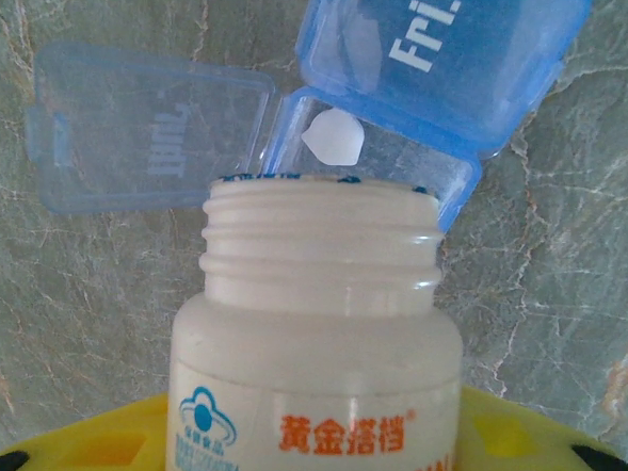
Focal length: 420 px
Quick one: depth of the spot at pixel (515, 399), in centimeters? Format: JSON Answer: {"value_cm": 13.1}
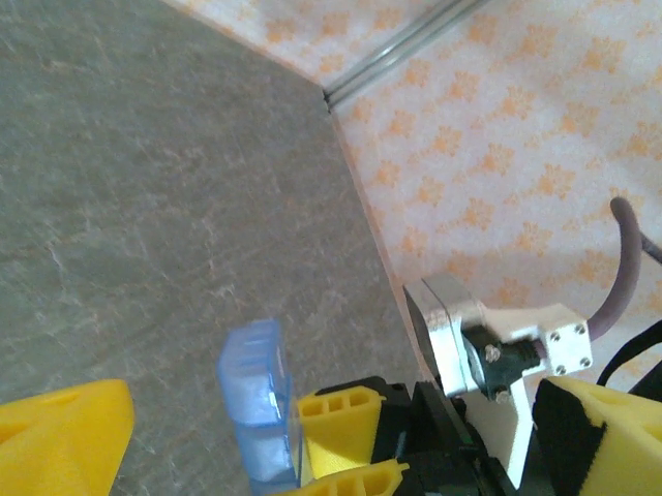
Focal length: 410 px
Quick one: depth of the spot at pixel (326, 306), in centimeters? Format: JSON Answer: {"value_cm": 52.1}
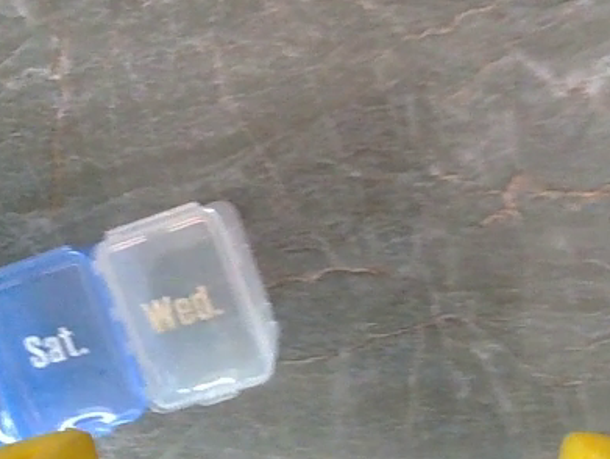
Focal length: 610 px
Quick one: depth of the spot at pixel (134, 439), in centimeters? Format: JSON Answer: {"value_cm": 15.6}
